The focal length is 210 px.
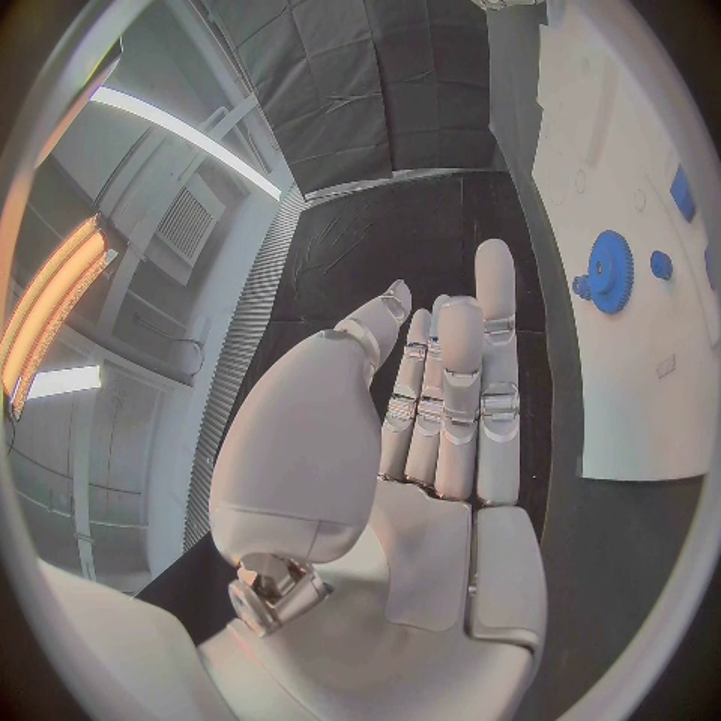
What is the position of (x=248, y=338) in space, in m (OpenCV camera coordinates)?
(-0.719, -0.113, 1.135)

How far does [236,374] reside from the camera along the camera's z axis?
1.089m

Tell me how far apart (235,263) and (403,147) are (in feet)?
4.915

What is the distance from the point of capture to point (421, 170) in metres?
1.014

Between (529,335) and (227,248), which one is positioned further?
(227,248)

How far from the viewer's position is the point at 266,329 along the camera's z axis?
108.8 cm

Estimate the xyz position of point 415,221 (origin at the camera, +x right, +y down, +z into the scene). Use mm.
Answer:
(251, -561, 910)

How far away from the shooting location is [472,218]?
79.6 centimetres

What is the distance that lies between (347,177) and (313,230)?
0.365 meters

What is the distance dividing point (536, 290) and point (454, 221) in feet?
1.482

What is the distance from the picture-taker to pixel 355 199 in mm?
1146

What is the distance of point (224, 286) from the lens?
4.724 feet

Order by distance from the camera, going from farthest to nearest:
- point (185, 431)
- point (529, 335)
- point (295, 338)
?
1. point (185, 431)
2. point (295, 338)
3. point (529, 335)

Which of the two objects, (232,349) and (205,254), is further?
(205,254)

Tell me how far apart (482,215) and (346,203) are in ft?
2.716

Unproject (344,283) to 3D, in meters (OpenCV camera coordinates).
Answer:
(-0.099, -0.306, 0.959)

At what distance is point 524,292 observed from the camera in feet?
2.074

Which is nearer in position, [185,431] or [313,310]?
[313,310]

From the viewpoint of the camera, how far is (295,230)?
4.268 feet

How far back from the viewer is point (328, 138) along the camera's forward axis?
0.915 meters

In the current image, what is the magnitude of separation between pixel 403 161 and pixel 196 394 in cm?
191.9

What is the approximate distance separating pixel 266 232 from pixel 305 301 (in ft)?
3.039

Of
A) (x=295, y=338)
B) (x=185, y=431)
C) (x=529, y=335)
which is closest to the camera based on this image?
(x=529, y=335)
